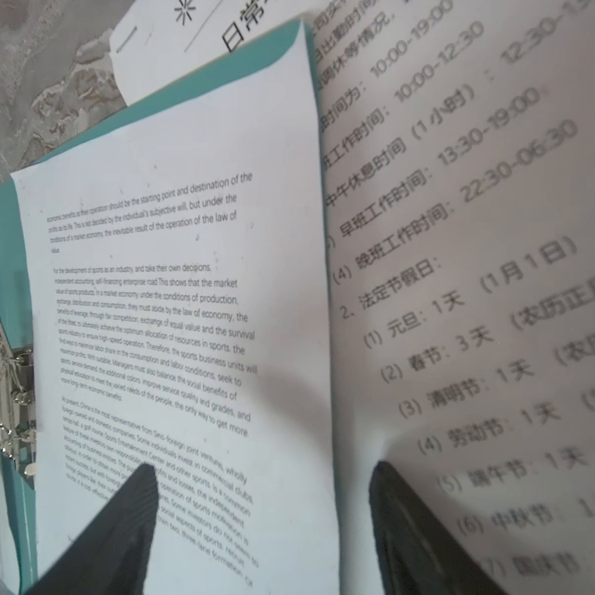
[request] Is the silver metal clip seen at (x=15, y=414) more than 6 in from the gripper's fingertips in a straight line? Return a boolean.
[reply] True
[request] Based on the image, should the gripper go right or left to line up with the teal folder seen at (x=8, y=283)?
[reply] Left
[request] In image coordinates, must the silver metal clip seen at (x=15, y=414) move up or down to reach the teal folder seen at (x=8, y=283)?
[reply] Up
